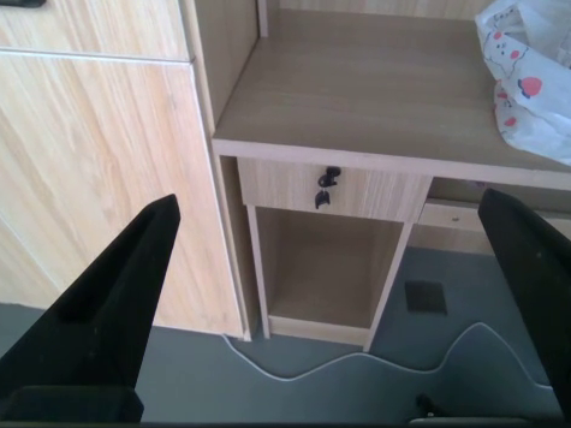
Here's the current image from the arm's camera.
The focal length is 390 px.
Okay, pixel [182, 412] versus pixel [297, 136]: which one's closer to the camera?
Answer:
Pixel [297, 136]
What distance is there between pixel [76, 35] and pixel [370, 338]?
Answer:
0.877 metres
Tell me the distance between pixel [518, 54] and pixel [379, 156].
Answer:
0.230 metres
When you look at this picture and think about how far things are from the camera, which would you say is nearer, pixel [370, 338] or pixel [379, 156]?
Answer:
Pixel [379, 156]
